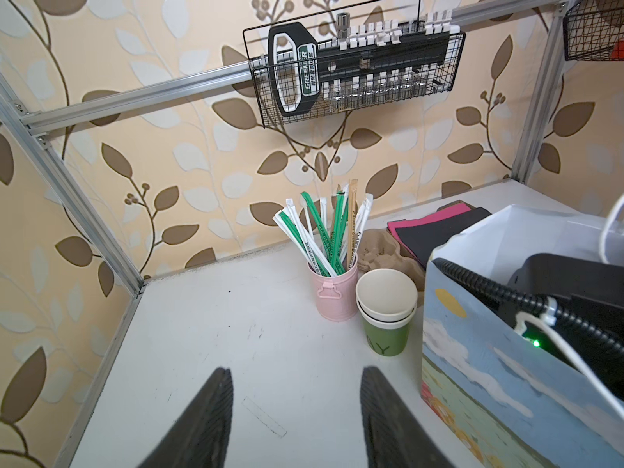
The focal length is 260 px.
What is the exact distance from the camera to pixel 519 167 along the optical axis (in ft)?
2.677

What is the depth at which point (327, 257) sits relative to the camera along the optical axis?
510 millimetres

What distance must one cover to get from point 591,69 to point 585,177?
0.755 feet

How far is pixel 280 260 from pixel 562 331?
574 mm

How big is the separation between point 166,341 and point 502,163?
1016mm

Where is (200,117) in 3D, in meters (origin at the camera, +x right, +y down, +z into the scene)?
(-0.254, -0.245, 0.577)

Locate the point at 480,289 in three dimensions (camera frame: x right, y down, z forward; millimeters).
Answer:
(122, 38, 197)

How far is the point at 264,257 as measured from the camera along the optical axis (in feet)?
2.356

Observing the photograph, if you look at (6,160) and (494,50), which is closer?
(6,160)

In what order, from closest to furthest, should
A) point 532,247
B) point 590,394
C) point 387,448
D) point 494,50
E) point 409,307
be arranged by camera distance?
point 387,448, point 590,394, point 532,247, point 409,307, point 494,50

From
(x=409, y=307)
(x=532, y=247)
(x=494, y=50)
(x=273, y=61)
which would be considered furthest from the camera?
(x=494, y=50)

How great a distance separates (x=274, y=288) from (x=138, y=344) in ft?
1.041

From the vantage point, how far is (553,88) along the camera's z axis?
0.694 metres

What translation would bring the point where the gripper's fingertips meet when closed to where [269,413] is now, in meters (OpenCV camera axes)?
(-0.063, 0.215, 0.315)

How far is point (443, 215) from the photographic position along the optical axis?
0.635 metres

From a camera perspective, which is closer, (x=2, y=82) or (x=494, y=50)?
(x=2, y=82)

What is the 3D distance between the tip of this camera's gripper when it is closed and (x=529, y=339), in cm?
17.4

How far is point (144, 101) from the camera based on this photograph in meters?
0.520

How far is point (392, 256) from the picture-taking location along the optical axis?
561 mm

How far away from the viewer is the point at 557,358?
17.8 centimetres

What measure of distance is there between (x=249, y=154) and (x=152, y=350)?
0.467m

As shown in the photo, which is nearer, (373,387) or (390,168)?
(373,387)

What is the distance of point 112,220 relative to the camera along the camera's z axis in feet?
2.135

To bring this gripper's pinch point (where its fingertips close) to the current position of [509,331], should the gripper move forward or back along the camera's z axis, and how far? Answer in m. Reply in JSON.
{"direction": "forward", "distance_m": 0.091}

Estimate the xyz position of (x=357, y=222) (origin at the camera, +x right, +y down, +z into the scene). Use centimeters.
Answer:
(8.2, -2.0, 48.4)

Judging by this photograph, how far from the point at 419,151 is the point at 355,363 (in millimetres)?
554

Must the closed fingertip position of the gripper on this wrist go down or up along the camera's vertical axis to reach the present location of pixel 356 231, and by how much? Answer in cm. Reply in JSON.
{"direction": "up", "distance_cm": 5.5}
